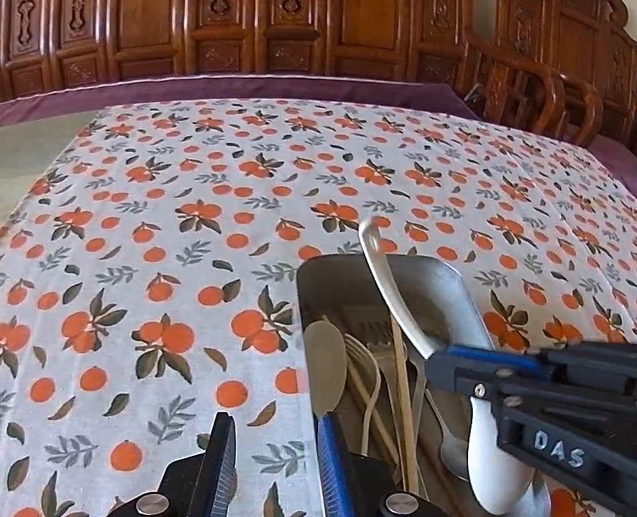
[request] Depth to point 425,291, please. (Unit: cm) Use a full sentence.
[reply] Relative to the camera, point 425,291 sits at a depth of 31.7 cm.
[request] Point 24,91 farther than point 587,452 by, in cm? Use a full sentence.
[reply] The depth of point 24,91 minus the depth of point 587,452 comes out to 105.1 cm.
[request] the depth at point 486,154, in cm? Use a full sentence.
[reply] In camera coordinates, point 486,154 has a depth of 61.9 cm.
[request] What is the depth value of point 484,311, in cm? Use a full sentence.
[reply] The photo places point 484,311 at a depth of 34.4 cm.
